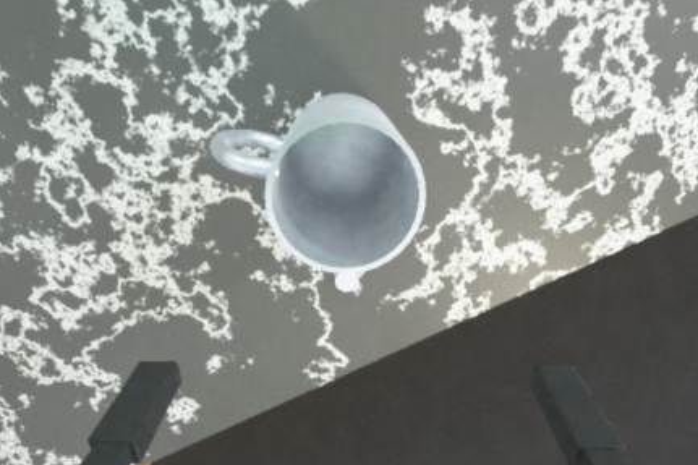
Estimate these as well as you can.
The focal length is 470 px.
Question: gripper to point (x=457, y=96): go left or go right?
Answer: right

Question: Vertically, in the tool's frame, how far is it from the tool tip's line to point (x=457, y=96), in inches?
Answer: up: 1.8

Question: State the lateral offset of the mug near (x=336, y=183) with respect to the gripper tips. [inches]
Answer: left: 0.6

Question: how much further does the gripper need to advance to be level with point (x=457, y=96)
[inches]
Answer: 9.3

